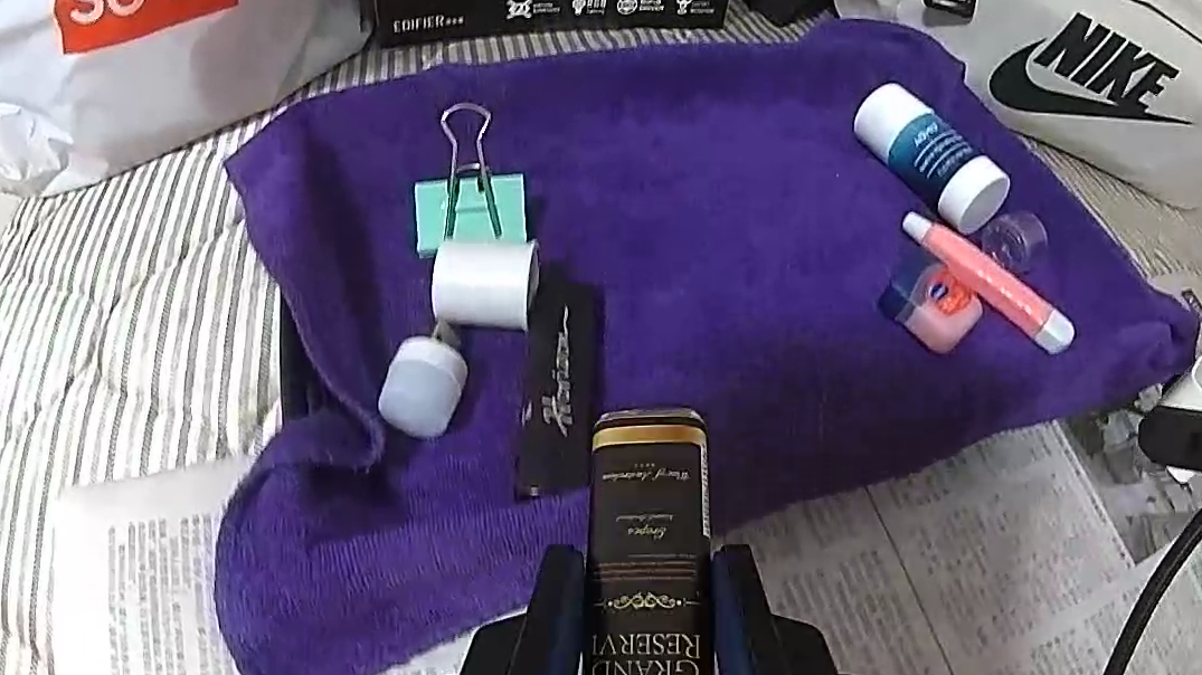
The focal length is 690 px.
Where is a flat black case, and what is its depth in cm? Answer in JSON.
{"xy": [558, 387], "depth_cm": 20.6}
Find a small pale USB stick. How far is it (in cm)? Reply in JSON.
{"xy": [424, 383], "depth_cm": 19.2}
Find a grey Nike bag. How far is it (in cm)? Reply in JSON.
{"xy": [1070, 40], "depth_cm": 29.8}
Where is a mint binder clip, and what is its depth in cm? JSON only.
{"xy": [472, 202], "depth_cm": 24.2}
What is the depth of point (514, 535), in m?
0.158
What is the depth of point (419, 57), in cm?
33.7
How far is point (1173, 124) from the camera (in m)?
0.311
